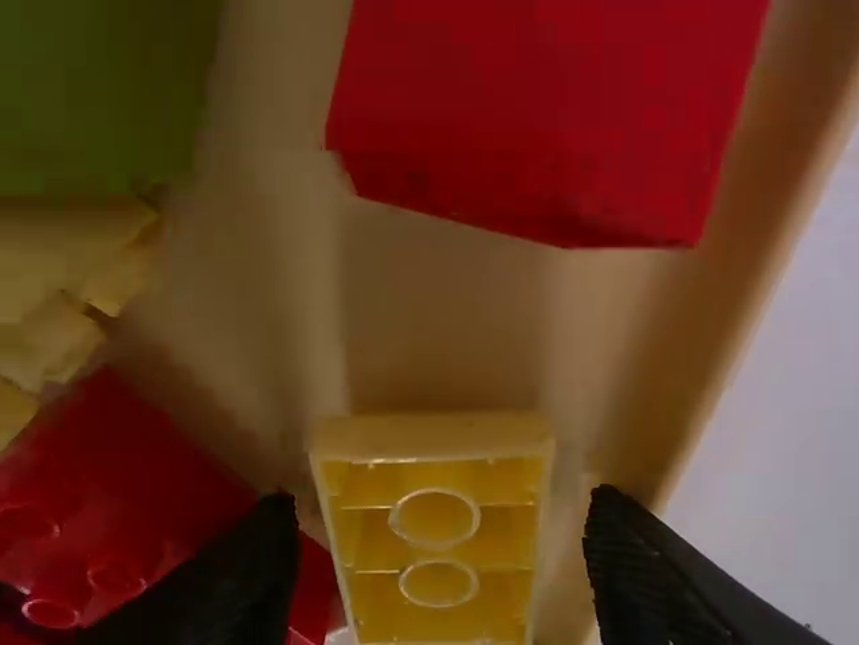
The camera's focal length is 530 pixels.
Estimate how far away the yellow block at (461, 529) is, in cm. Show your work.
True size ≈ 3.7 cm
Edges: (328, 529), (540, 529)
Apparent size = 540 − 328 = 212 px
Depth = focal length × true size ÷ apparent size = 530 × 3.7 ÷ 212 = 9.2 cm
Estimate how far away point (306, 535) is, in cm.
11.4
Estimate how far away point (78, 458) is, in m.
0.080
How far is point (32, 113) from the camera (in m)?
0.053
